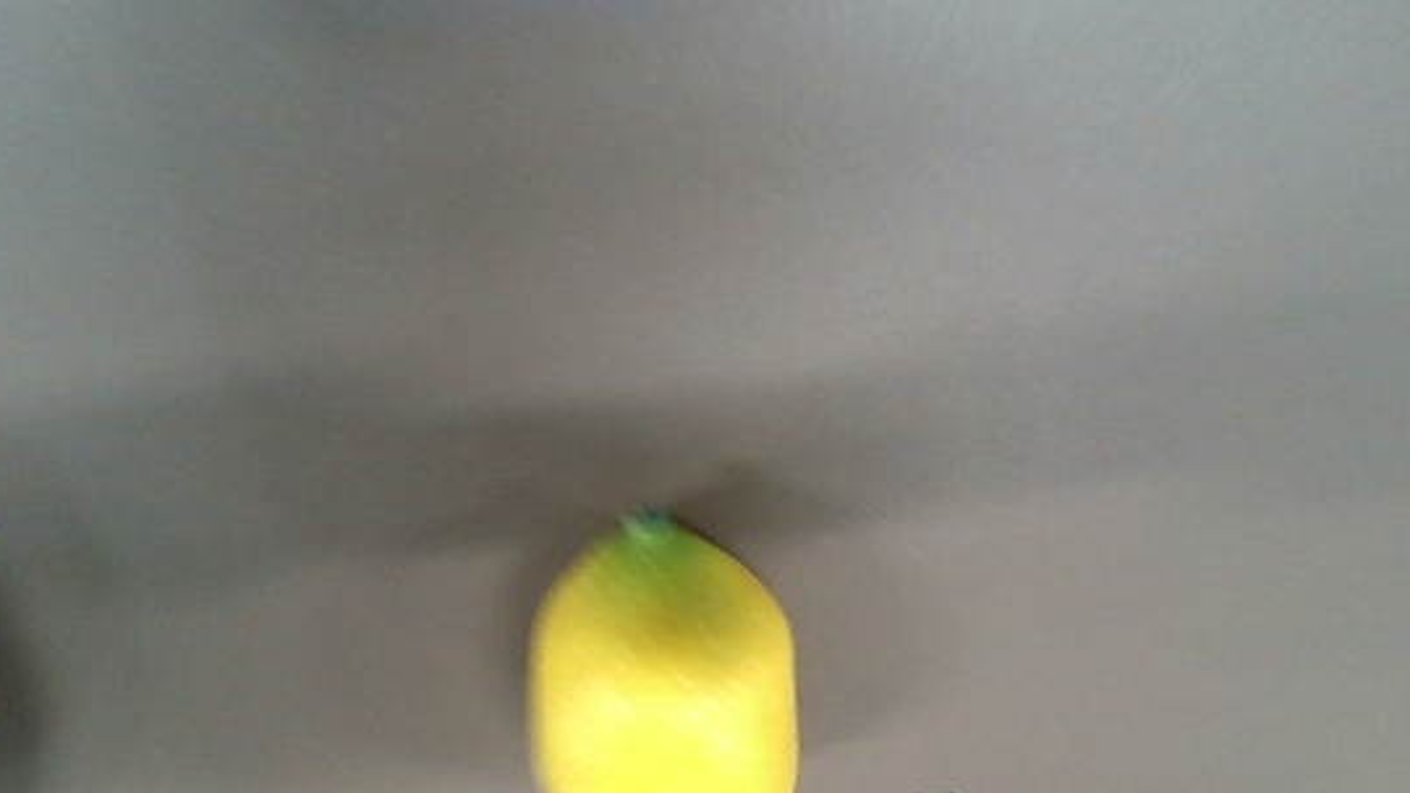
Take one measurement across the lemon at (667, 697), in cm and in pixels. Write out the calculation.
True span ≈ 5.8 cm
Opposite edges: (529, 697), (793, 697)
Span in pixels = 793 - 529 = 264 px
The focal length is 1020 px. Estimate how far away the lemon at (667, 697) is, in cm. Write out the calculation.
Distance = focal length * true span / span in pixels = 1020 * 5.8 / 264 = 22.4 cm
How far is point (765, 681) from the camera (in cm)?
21.5
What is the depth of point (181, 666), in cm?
27.9
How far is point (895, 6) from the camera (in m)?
0.20
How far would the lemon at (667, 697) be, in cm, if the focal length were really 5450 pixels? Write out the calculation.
Distance = focal length * true span / span in pixels = 5450 * 5.8 / 264 = 119.7 cm
